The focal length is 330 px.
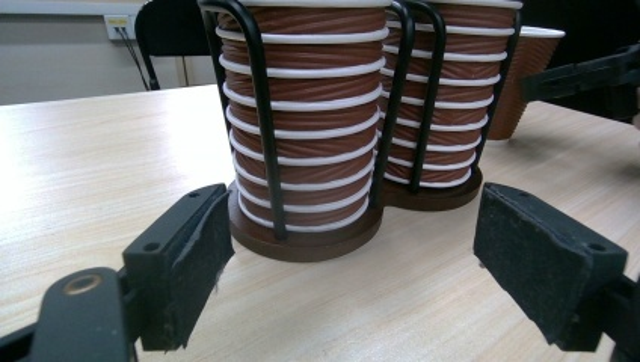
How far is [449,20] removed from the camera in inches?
7.06

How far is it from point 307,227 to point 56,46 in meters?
1.453

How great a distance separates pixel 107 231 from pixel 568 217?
0.226 metres

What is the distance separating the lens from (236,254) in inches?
7.34

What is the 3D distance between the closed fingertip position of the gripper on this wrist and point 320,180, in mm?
57

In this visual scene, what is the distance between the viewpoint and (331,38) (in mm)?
134

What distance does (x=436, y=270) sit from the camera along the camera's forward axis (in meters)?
0.181

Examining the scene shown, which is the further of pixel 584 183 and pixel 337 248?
pixel 584 183

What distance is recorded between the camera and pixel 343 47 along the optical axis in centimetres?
14.0

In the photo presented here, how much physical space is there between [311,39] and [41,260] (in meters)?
0.184

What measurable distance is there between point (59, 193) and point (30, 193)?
1.9 cm

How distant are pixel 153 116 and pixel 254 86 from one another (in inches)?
11.48

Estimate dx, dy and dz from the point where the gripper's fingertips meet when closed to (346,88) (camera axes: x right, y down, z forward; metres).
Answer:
(0.002, -0.049, 0.038)

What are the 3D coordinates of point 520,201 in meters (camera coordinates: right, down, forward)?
(0.053, 0.006, 0.086)

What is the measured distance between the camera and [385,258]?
0.188 metres

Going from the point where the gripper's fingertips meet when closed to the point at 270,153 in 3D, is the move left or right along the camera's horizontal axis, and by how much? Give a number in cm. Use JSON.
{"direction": "left", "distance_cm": 3.3}

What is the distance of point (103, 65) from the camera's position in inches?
49.62

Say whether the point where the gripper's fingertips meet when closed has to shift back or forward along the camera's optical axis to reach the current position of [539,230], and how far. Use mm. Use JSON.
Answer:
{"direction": "back", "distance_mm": 38}

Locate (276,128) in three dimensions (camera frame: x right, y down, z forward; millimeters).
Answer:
(-20, -24, 154)

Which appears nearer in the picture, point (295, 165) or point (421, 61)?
point (295, 165)

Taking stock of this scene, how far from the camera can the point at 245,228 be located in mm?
191

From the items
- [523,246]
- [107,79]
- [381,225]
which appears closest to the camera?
[523,246]

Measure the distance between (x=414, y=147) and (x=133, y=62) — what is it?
1.427m

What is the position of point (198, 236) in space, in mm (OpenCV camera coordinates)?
(-27, 13, 74)

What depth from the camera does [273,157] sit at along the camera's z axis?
0.515ft

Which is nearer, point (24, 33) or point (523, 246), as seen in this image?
point (523, 246)

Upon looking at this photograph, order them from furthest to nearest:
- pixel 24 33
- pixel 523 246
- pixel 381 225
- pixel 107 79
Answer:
1. pixel 107 79
2. pixel 24 33
3. pixel 381 225
4. pixel 523 246
